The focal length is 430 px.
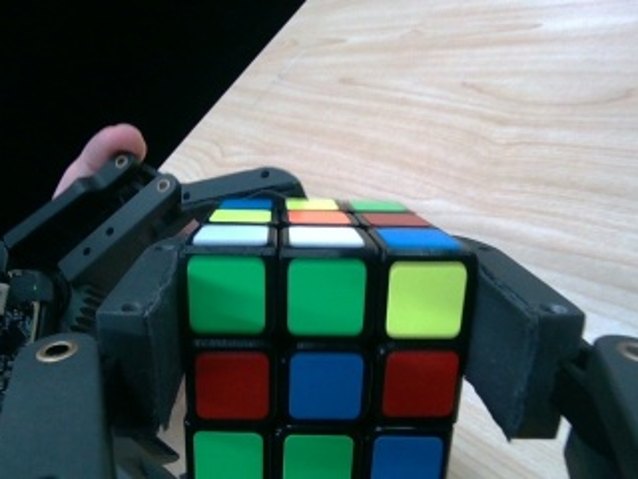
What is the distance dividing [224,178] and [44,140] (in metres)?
0.858

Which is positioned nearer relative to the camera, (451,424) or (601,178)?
(451,424)

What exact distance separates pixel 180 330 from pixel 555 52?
30.2cm

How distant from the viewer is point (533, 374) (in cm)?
7.0

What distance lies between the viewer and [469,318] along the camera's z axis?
0.272ft

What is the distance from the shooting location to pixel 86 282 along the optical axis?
5.33 inches

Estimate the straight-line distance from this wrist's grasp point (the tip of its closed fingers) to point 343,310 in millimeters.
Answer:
35

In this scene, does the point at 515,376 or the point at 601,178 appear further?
the point at 601,178

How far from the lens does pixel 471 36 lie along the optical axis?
1.098 ft

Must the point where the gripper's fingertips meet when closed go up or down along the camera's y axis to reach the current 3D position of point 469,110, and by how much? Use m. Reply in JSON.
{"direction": "up", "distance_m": 0.090}

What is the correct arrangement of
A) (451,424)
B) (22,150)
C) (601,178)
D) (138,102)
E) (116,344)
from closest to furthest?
(116,344)
(451,424)
(601,178)
(22,150)
(138,102)

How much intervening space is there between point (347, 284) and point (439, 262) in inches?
0.67

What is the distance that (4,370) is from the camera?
116 mm

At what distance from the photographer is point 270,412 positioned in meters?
0.081

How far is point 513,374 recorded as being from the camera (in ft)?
0.239

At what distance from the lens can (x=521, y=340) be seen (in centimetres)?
7.1

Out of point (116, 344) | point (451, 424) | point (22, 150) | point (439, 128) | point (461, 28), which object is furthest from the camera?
point (22, 150)

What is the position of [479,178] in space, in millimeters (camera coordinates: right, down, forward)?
(91, -35, 257)

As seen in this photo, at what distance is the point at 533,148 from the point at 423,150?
0.064 metres

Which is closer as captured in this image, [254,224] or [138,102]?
[254,224]

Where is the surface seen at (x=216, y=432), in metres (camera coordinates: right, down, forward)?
(-0.020, 0.037, 0.081)

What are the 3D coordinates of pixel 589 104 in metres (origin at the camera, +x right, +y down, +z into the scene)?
(0.148, -0.074, 0.251)

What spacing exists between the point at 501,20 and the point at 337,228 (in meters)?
0.315

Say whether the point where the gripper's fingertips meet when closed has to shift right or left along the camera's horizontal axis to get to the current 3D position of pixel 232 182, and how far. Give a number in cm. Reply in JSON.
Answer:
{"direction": "left", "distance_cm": 3.1}

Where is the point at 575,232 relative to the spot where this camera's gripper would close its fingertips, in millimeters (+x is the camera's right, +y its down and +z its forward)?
(121, -10, 101)

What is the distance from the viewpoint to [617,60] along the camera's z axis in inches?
10.22
